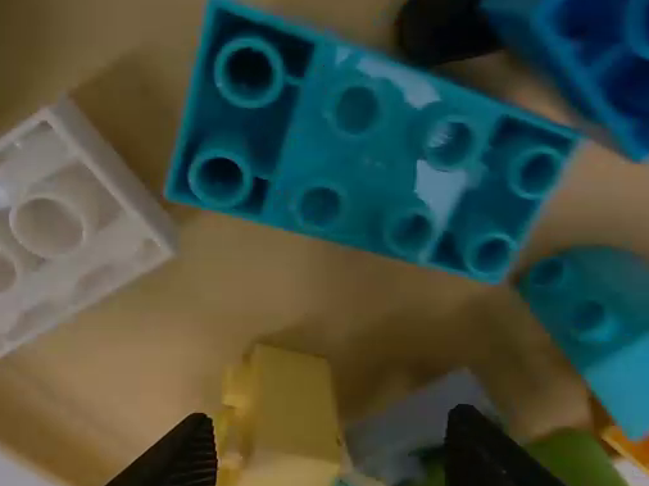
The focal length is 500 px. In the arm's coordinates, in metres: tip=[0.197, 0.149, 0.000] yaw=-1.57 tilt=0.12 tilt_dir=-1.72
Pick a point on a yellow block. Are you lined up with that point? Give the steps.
Yellow block: pixel (280, 458)
Going straight down, the gripper lands at: (320, 326)
Offset right in the picture ≈ -0.011 m
Offset up in the picture ≈ -0.011 m
Picture right, in the arm's axes = (cos(yaw), sin(yaw)) = (cos(-1.57), sin(-1.57)) = (0.001, -1.000)
Picture up, in the arm's axes = (-sin(yaw), cos(yaw)) = (1.000, 0.001)
Move = offset right × picture right + offset up × picture up = -0.011 × (0.001, -1.000) + (-0.011) × (1.000, 0.001) = (-0.011, 0.011) m
Goal = tip + move = (0.197, 0.149) + (-0.011, 0.011) = (0.186, 0.160) m
Distance to move = √((-0.011)² + 0.011²) = 0.016 m
Lined up (within 0.02 m)? 0.016 < 0.02, so yes
